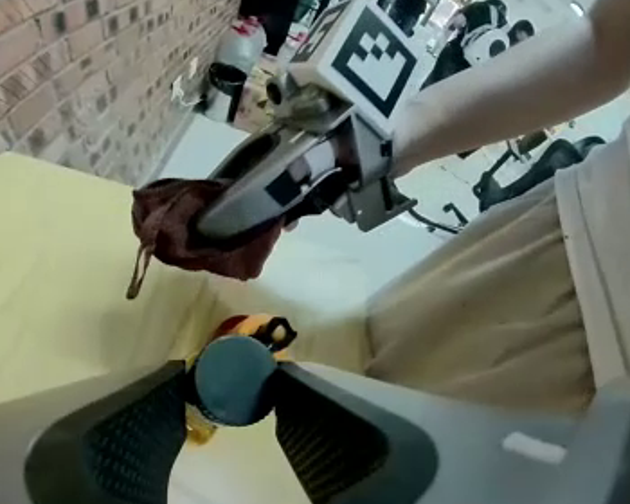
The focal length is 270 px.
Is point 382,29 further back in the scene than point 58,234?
no
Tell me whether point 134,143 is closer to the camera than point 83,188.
no
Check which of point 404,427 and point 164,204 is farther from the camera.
point 164,204
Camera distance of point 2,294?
about 17.3 centimeters
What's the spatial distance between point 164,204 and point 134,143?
about 86.6 centimeters
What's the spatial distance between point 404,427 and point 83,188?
about 41.6 centimeters
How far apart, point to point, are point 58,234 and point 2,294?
about 10.1 centimeters
